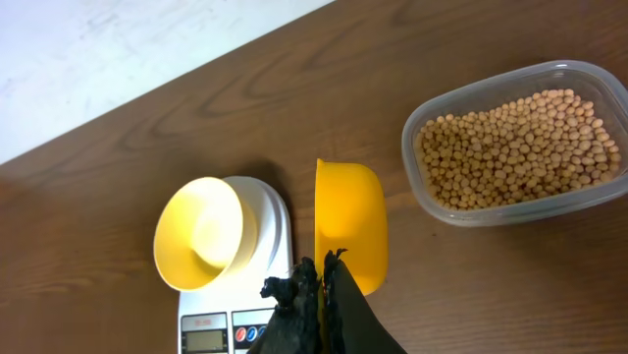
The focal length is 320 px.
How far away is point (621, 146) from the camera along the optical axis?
230 millimetres

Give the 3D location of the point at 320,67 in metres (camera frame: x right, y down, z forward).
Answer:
(0.014, -0.155, 0.458)

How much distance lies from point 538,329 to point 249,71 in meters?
0.487

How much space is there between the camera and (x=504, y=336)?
0.866ft

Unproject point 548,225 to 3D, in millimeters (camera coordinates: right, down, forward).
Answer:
(210, 44, 279)

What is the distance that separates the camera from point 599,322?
0.800 feet

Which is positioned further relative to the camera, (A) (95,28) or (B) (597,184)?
(A) (95,28)

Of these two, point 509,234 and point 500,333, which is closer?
point 500,333

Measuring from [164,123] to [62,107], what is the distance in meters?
0.251

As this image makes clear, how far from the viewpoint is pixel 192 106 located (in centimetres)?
54.9

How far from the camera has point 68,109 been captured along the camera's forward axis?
0.640 metres

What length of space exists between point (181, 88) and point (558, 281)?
1.969ft

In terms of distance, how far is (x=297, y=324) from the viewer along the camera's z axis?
60 millimetres

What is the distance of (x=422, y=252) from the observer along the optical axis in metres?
0.314

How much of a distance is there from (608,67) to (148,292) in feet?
1.955

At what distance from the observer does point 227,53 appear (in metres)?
0.560

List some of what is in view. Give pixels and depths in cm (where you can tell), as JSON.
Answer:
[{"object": "clear tub", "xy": [431, 201]}, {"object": "tan beans", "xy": [515, 147], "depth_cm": 26.2}, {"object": "bright yellow scoop", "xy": [350, 225], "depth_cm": 10.7}]

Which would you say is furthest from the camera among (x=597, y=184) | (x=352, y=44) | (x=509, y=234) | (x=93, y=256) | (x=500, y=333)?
(x=93, y=256)
